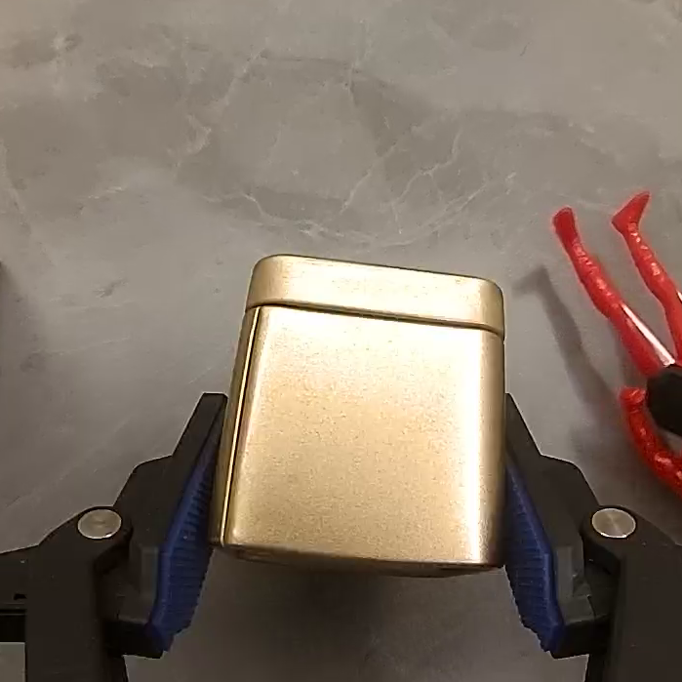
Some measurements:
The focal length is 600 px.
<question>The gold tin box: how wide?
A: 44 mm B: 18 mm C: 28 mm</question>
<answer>A</answer>
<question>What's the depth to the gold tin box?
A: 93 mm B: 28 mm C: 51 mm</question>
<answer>A</answer>
